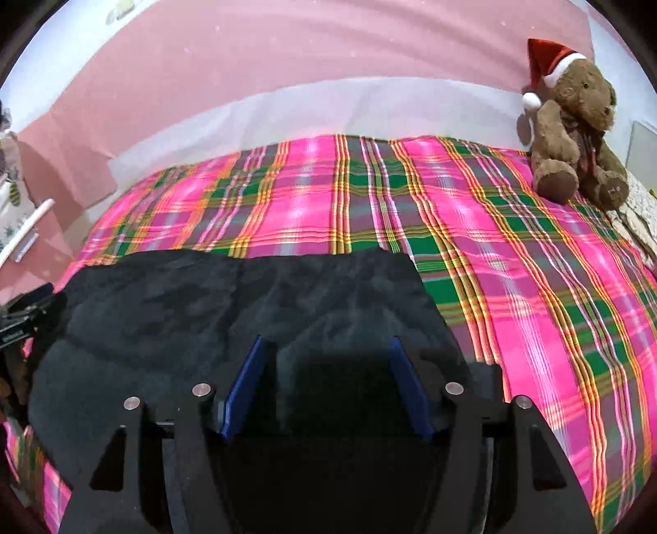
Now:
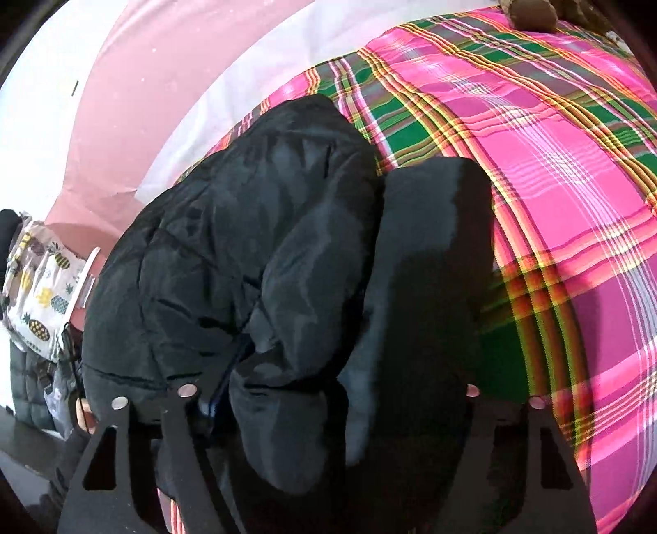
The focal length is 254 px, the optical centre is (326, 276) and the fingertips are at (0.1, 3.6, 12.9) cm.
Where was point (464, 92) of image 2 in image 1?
[489, 263]
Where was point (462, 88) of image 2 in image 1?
[487, 257]
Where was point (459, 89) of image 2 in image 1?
[484, 257]
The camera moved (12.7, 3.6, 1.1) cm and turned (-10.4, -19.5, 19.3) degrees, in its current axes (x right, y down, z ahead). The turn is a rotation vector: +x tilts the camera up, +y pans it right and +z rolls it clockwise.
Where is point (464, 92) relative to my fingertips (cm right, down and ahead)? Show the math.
Same point in image 1: (489, 263)
Lens distortion: large, but it mostly cancels out here
Corrected for the turn = (489, 263) rotated by (10.4, 19.5, -19.3) degrees = (637, 106)
Disparity in x = 637 - 464 = 173 px
Pixels from centre = 637 - 326 = 311 px
Depth = (focal length * move right - pixels from centre * move ahead) / disparity = (254 * 12.7 - 311 * 1.1) / 173 = (3225.8 - 342.1) / 173 = 2883.7 / 173 = 16.7 cm
Right of the camera ≈ 13.2 cm
Down from the camera ≈ -17.6 cm
Offset = (right, down, depth) - fingertips = (13.2, -17.6, 16.7) - (0.1, 3.6, 12.9) = (13.1, -21.2, 3.8) cm
Would closing now pinch that exact spot? no
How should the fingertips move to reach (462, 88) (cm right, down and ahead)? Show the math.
Same point in image 1: (487, 257)
Lens distortion: large, but it mostly cancels out here
Corrected for the turn = (487, 257) rotated by (10.4, 19.5, -19.3) degrees = (631, 98)
Disparity in x = 631 - 462 = 169 px
Pixels from centre = 631 - 326 = 305 px
Depth = (focal length * move right - pixels from centre * move ahead) / disparity = (254 * 12.7 - 305 * 1.1) / 169 = (3225.8 - 335.5) / 169 = 2890.3 / 169 = 17.1 cm
Right of the camera ≈ 13.4 cm
Down from the camera ≈ -18.5 cm
Offset = (right, down, depth) - fingertips = (13.4, -18.5, 17.1) - (0.1, 3.6, 12.9) = (13.3, -22.1, 4.2) cm
Would closing now pinch that exact spot? no
